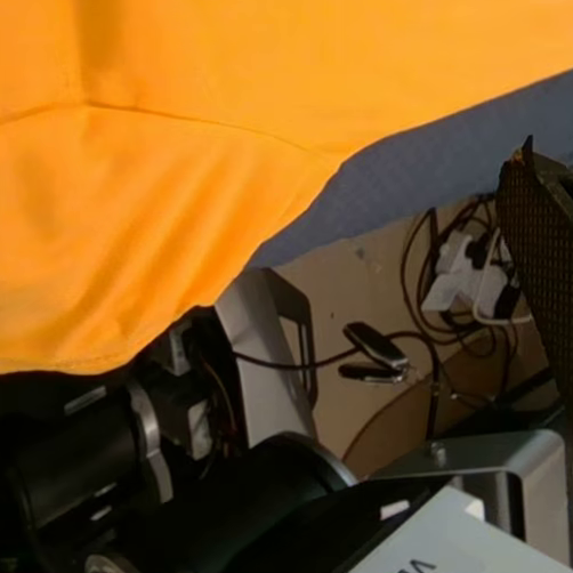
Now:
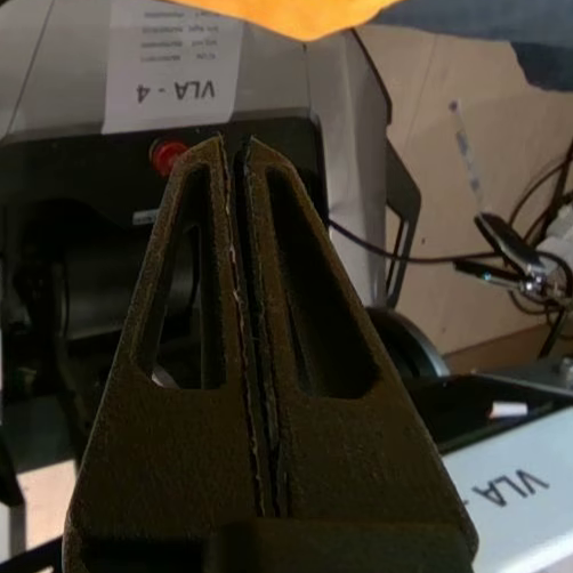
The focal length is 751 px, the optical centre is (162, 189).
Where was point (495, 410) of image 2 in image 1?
[383, 513]
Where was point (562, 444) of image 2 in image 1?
[441, 523]
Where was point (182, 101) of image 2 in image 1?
hidden
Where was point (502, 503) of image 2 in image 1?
out of view
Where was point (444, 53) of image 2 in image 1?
hidden
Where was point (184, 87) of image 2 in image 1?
hidden
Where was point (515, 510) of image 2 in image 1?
out of view
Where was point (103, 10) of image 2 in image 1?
out of view
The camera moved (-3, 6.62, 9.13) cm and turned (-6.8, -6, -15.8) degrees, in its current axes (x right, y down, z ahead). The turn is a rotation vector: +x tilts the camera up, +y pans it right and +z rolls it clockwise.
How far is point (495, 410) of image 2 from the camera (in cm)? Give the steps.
Same point in image 1: (383, 513)
Lens distortion: small
Without the rotation = (383, 513) rotated by (6.8, 6, 15.8) degrees = (373, 478)
Shift in x = 373 - 495 = -122 px
Pixels from centre = 373 - 162 = 211 px
Depth = (focal length * move right - pixels from centre * move ahead) / shift = (751 * (-3) - 211 * 9.13) / (-122) = (-2253 - 1926.43) / (-122) = -4179.43 / (-122) = 34.3 cm
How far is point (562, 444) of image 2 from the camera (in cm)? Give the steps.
Same point in image 1: (441, 523)
Lens distortion: small
Without the rotation = (441, 523) rotated by (6.8, 6, 15.8) degrees = (426, 504)
Shift in x = 426 - 562 = -136 px
Pixels from centre = 426 - 162 = 264 px
Depth = (focal length * move right - pixels from centre * move ahead) / shift = (751 * (-3) - 264 * 9.13) / (-136) = (-2253 - 2410.32) / (-136) = -4663.32 / (-136) = 34.3 cm
